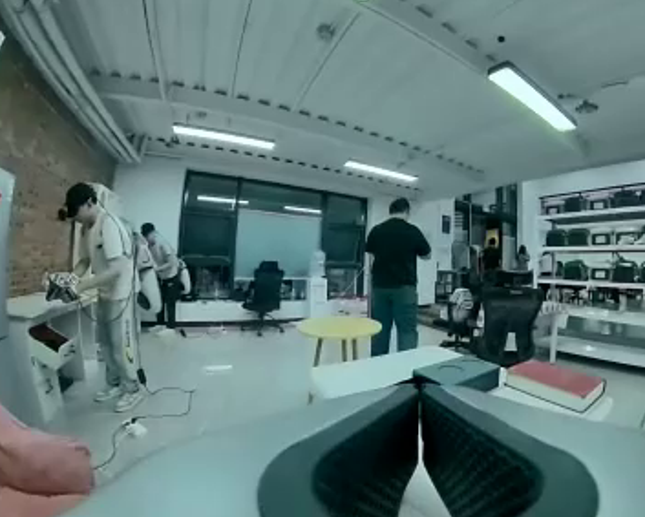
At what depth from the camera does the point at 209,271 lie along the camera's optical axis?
5.048 m

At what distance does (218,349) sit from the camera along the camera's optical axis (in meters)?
3.601

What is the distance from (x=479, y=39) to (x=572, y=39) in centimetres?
72.9

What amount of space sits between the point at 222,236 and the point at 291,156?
1.872m

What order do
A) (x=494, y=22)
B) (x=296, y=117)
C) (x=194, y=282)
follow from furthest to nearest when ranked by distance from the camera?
(x=194, y=282) > (x=296, y=117) > (x=494, y=22)

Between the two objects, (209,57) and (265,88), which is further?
(265,88)

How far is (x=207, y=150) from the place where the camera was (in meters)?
4.822

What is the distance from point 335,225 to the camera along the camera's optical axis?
5748 millimetres

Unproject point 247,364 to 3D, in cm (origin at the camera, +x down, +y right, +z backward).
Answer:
(118.3, -88.3, -316.6)

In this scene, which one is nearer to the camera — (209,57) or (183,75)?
(209,57)

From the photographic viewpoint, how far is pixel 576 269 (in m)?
2.408

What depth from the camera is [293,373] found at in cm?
294.0

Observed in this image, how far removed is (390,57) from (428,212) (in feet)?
14.336

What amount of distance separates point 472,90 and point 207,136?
301.4 centimetres

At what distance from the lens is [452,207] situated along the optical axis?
5.797m

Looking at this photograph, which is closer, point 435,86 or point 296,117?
point 435,86

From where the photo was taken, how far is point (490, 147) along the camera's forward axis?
3.238 meters

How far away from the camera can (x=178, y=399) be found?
2.242 metres

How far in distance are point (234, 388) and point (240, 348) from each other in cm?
125.0

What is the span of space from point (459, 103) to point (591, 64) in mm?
1367

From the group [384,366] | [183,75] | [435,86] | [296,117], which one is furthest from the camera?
[296,117]

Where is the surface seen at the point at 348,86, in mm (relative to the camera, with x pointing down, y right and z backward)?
(-1745, 169, -2569)

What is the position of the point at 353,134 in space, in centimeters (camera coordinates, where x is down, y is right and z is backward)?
(-163.8, 34.3, -347.6)
